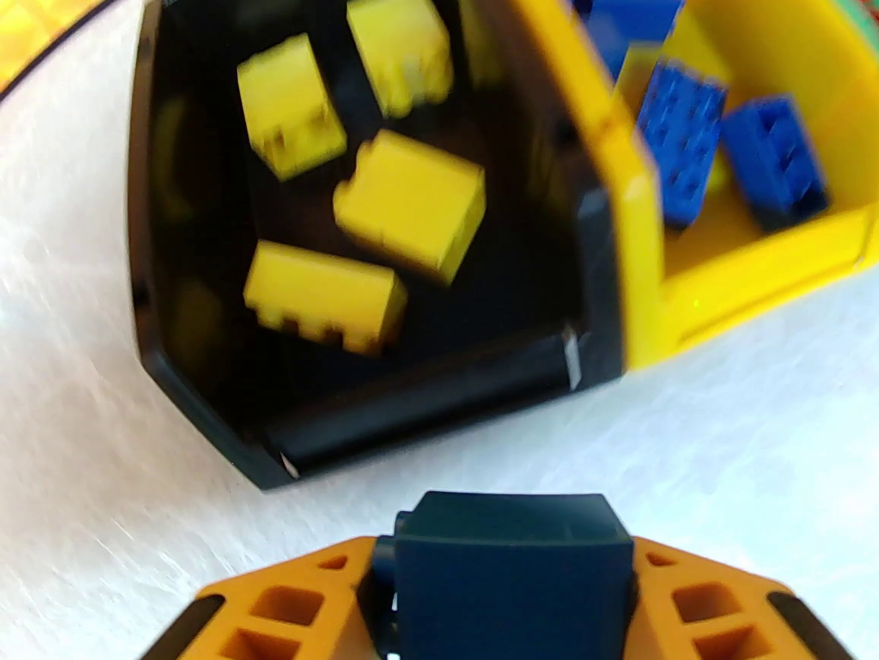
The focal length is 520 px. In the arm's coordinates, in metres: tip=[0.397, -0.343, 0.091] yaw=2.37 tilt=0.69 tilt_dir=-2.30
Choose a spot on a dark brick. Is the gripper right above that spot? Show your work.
Dark brick: at (513, 567)
Where the gripper would land: (457, 536)
Gap right in the image ≈ 0.010 m
Gap up in the image ≈ 0.000 m
Image right, in the arm's axes = (cos(yaw), sin(yaw)) = (cos(2.37), sin(2.37)) = (-0.717, 0.697)
Image up, in the arm's axes = (-sin(yaw), cos(yaw)) = (-0.697, -0.717)
Move = gap right × image right + gap up × image up = 0.010 × (-0.717, 0.697) + 0.000 × (-0.697, -0.717) = (-0.007, 0.007) m
Goal = tip + move = (0.397, -0.343) + (-0.007, 0.007) = (0.390, -0.336) m
Length of the move = √((-0.007)² + 0.007²) = 0.010 m
Lined up (within 0.02 m)? 0.010 < 0.02, so yes
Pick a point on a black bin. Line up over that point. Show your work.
Black bin: at (426, 405)
Where the gripper would land: (457, 536)
Gap right in the image ≈ -0.010 m
Gap up in the image ≈ 0.027 m
Image right, in the arm's axes = (cos(yaw), sin(yaw)) = (cos(2.37), sin(2.37)) = (-0.717, 0.697)
Image up, in the arm's axes = (-sin(yaw), cos(yaw)) = (-0.697, -0.717)
Move = gap right × image right + gap up × image up = -0.010 × (-0.717, 0.697) + 0.027 × (-0.697, -0.717) = (-0.012, -0.026) m
Goal = tip + move = (0.397, -0.343) + (-0.012, -0.026) = (0.385, -0.369) m
Length of the move = √((-0.012)² + (-0.026)²) = 0.029 m
Lined up already (within 0.02 m)? 0.029 ≥ 0.02, so no
